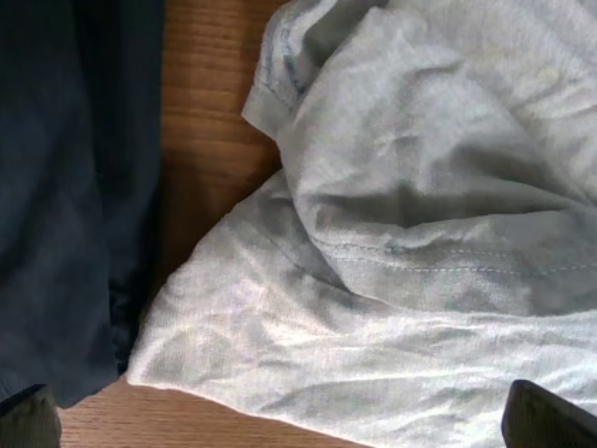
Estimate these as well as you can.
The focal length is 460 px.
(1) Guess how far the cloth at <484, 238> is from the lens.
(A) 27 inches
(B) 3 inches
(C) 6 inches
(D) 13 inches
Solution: (C) 6 inches
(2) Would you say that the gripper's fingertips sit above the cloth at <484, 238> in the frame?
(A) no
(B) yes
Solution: (A) no
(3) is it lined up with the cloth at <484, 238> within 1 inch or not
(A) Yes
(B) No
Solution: (B) No
